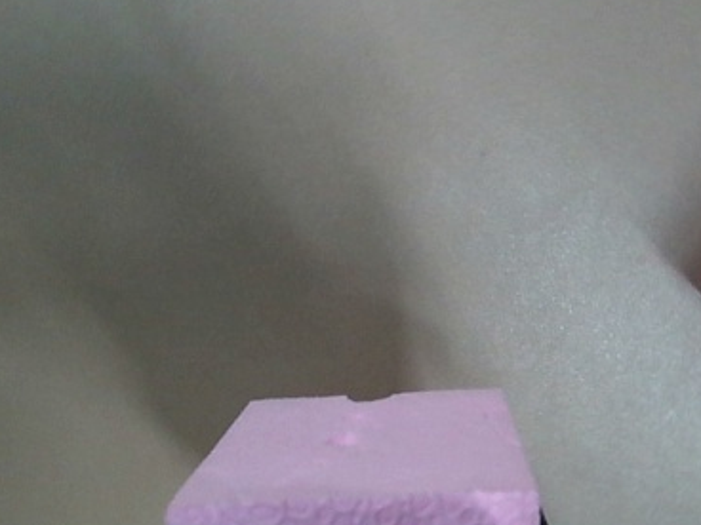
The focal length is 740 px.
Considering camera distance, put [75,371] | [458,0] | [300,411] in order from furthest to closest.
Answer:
[75,371] → [458,0] → [300,411]

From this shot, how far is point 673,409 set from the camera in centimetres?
22.1

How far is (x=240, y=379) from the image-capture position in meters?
0.23

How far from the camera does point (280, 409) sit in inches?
6.64

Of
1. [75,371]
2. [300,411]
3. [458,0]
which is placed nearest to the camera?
[300,411]

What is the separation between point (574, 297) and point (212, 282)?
0.11m

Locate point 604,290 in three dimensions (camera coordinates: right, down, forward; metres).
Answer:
(0.078, 0.008, 0.219)

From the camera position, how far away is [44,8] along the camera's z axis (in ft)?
0.72

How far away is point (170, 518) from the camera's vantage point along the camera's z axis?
0.12 metres

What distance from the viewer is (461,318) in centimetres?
22.3

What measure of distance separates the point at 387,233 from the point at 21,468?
0.442 ft

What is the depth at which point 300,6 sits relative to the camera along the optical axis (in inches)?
8.47

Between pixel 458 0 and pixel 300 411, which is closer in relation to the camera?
pixel 300 411

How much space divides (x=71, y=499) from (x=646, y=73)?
21.9cm

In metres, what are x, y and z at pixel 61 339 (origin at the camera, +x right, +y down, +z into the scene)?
(-0.087, 0.023, 0.232)

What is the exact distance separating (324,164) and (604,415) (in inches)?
4.55

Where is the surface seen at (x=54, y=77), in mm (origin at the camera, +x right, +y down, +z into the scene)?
(-86, -54, 222)

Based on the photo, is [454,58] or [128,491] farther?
[128,491]

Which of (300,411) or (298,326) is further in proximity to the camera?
(298,326)

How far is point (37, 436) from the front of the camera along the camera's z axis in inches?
9.30

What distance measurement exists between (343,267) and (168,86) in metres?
0.07

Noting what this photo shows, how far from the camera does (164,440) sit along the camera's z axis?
0.23m

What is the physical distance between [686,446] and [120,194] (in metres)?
0.19
